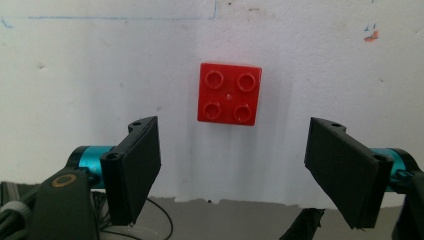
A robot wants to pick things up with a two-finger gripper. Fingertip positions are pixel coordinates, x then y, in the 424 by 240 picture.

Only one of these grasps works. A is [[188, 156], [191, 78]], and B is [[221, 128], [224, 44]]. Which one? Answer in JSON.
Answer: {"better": "B", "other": "finger_hits_object"}

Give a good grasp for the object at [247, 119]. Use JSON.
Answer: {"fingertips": [[184, 86], [268, 90]]}

